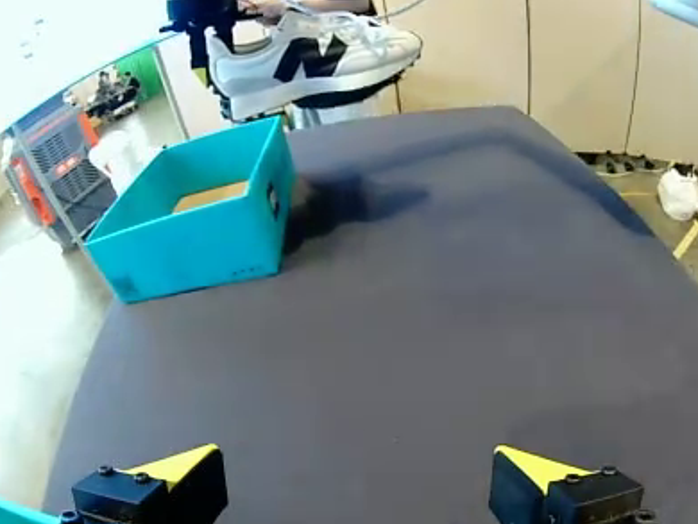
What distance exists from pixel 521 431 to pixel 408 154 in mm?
652

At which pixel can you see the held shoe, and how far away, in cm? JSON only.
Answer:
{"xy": [319, 50], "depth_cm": 43.0}

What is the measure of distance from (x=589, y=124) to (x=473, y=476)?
8.373ft

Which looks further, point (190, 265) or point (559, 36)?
point (559, 36)

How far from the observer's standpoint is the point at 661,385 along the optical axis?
306 millimetres

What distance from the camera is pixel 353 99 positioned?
1.603 ft

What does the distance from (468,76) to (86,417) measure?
2.33m

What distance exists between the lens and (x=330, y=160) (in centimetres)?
86.8

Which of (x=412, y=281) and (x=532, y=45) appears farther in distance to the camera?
(x=532, y=45)

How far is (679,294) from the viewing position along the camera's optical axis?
39.5 centimetres

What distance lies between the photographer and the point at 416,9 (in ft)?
5.89

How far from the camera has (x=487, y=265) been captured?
0.51 metres

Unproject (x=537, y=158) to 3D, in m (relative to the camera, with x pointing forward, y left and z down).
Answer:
(0.744, -0.412, -0.241)

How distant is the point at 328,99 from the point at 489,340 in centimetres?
37.2

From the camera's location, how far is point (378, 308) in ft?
1.57

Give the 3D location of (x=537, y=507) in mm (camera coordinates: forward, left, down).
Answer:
(69, -46, 58)

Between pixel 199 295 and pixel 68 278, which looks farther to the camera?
pixel 68 278

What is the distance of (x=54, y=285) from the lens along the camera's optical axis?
2.38m
